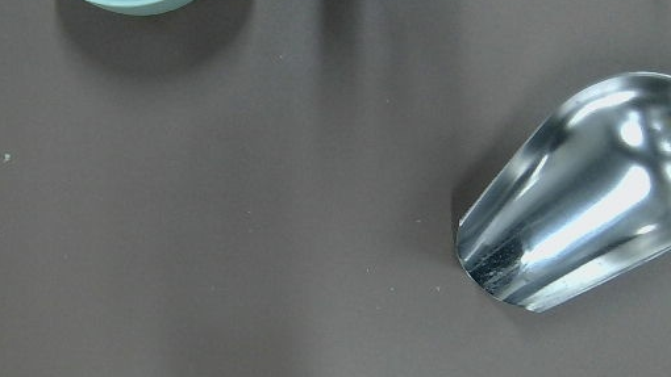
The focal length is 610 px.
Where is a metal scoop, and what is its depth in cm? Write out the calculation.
Location: (579, 197)
Endpoints: (542, 123), (618, 275)
Apparent span = √((618 − 542)² + (275 − 123)²) = 170 px
Physical span ≈ 9.5 cm
Distance from the camera = focal length × physical span ÷ apparent span = 610 × 9.5 ÷ 170 = 34.1 cm
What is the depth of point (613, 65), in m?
0.36
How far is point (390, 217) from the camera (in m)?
0.38
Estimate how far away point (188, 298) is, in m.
0.39
